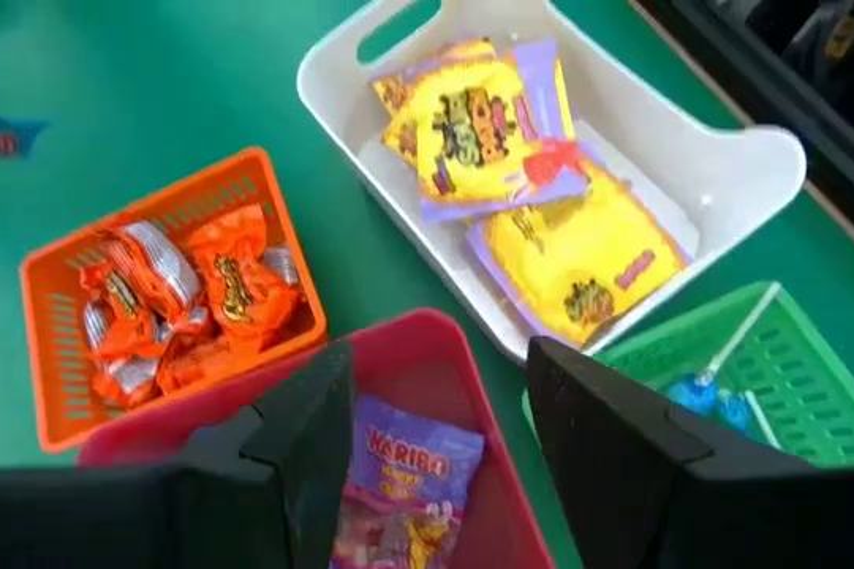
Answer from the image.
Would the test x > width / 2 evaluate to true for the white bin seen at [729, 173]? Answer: yes
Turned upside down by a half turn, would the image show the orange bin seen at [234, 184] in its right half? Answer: yes
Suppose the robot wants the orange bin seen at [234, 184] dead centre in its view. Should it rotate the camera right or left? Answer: left
